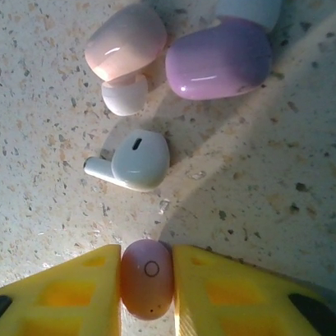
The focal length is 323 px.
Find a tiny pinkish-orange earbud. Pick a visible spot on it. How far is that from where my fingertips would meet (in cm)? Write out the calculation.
Where the fingertips would meet: at (147, 261), depth ≈ 9.3 cm
Tiny pinkish-orange earbud: at (146, 284), depth ≈ 8.6 cm
Forward = object depth − fingertip depth = 8.6 − 9.3 = -0.7 cm
Right of the fingertips ≈ 0.0 cm
Down from the fingertips ≈ 0.4 cm
Total distance = √(forward² + right² + down²) = √((-0.7)² + 0.0² + 0.4²) = 0.8 cm
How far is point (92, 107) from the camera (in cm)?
10.1
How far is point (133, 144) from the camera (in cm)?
8.3
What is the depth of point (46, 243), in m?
0.14
